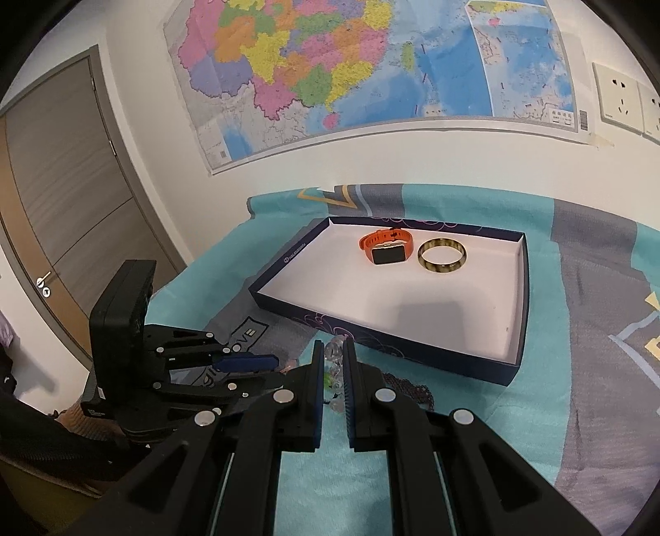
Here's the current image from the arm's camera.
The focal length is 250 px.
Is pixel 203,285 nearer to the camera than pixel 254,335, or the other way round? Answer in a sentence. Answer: That would be pixel 254,335.
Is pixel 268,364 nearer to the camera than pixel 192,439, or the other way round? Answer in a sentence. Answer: That would be pixel 192,439.
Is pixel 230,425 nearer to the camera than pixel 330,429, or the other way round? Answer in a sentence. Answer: That would be pixel 230,425.
